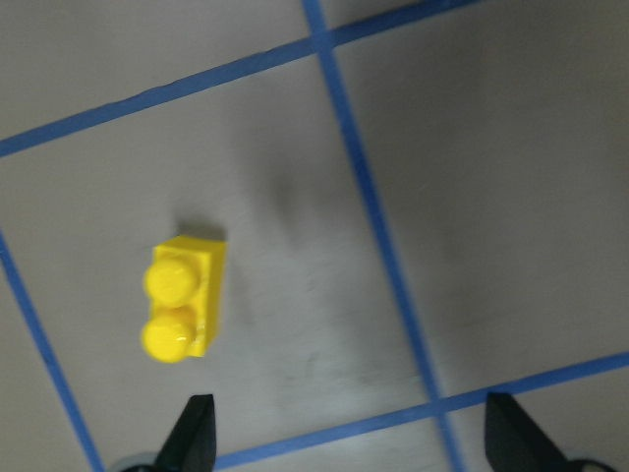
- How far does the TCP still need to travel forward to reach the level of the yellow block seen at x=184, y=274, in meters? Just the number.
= 0.081
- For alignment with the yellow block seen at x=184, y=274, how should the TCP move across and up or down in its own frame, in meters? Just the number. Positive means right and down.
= [-0.083, -0.029]
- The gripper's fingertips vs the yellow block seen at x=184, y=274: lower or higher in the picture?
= lower
